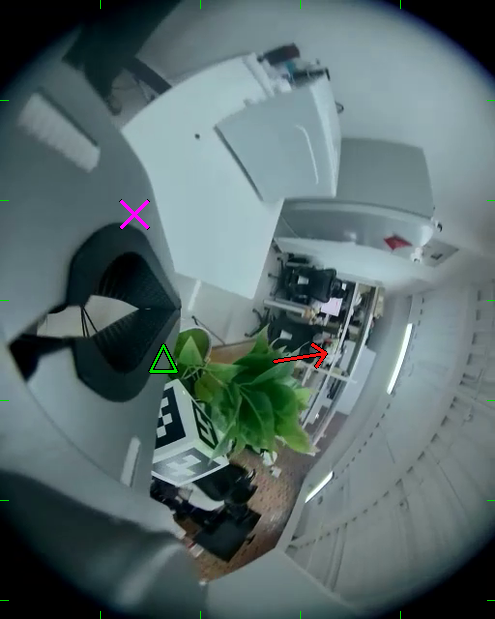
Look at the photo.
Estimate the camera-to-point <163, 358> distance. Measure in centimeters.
6.1cm.

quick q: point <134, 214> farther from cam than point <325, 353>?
No

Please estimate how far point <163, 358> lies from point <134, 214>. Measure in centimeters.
6.0cm or so.

